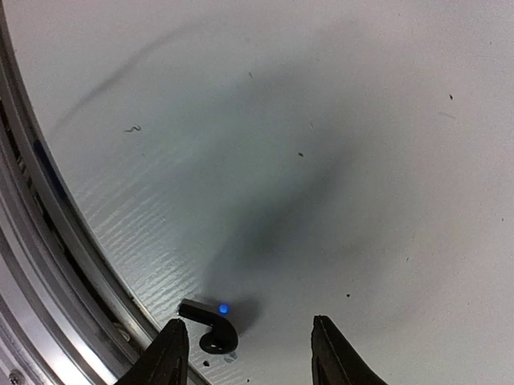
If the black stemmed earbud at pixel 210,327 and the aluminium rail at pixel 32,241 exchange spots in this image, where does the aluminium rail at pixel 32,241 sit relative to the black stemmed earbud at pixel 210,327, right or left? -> Right.
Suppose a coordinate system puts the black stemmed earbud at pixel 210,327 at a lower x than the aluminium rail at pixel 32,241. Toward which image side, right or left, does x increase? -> Left.
